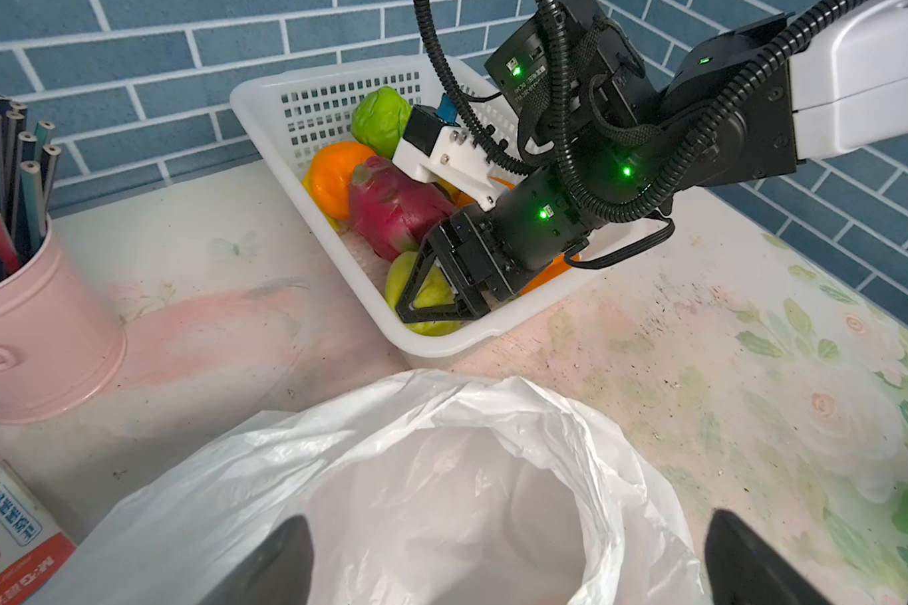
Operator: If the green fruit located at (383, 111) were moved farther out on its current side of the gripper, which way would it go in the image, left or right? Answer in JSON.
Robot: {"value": "left"}
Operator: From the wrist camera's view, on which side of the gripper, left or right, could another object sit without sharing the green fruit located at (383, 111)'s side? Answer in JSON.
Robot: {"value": "right"}
